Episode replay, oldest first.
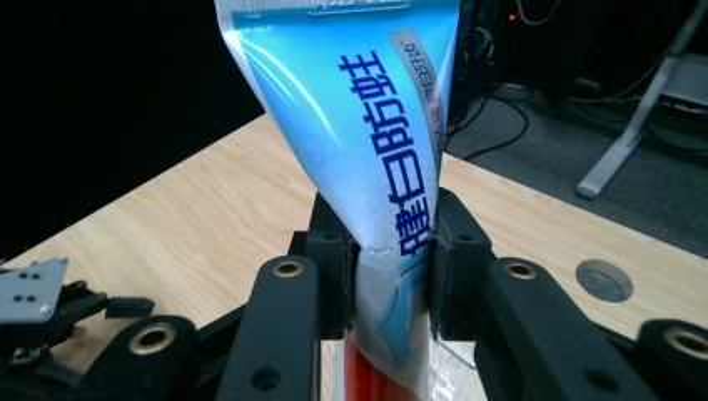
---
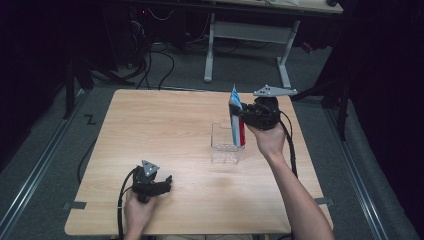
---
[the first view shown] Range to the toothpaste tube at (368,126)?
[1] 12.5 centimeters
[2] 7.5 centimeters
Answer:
2
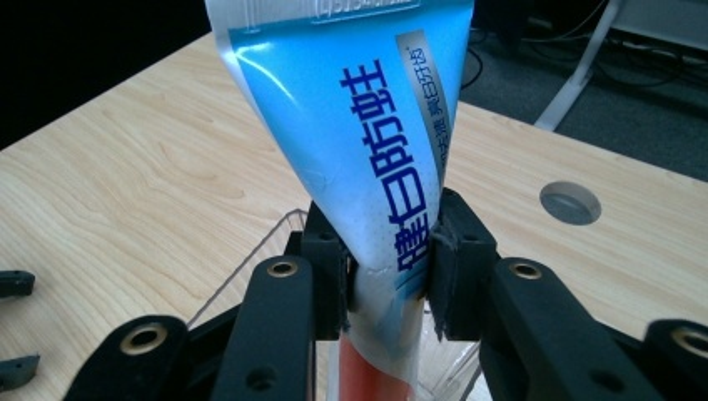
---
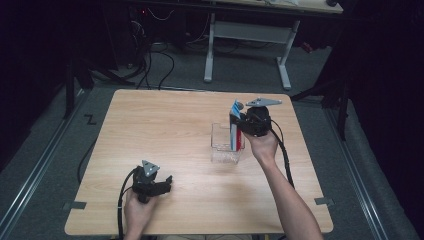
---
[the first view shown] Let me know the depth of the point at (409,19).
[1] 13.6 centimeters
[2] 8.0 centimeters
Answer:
2
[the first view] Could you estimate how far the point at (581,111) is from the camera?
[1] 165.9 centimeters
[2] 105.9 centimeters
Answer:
1
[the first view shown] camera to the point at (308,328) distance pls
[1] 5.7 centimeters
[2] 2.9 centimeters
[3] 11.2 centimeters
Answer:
1
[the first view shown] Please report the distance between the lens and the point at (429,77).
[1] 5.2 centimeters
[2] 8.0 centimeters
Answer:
2
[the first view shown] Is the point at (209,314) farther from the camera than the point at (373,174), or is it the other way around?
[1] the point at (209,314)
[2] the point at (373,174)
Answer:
1
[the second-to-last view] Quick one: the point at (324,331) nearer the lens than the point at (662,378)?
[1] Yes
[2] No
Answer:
2
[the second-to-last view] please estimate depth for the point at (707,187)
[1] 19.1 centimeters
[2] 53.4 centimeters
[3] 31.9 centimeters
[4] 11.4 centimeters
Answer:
3
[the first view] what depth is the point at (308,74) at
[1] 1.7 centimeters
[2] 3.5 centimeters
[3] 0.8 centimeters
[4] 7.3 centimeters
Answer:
4
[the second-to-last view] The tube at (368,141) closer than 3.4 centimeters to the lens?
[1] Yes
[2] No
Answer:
2
